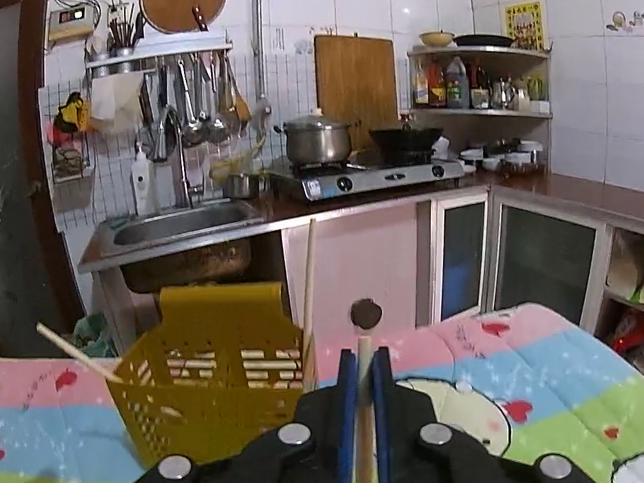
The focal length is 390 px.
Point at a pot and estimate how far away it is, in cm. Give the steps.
Position in the image: (316, 140)
Edges: (286, 141), (349, 138)
Size in pixels = sqrt((349 - 286)**2 + (141 - 138)**2) = 63 px
Real size ~ 22.9 cm
Depth = focal length * real size / size in pixels = 390 * 22.9 / 63 = 141.8 cm
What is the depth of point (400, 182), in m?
1.387
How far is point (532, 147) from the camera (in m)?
1.782
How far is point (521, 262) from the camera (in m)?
1.518
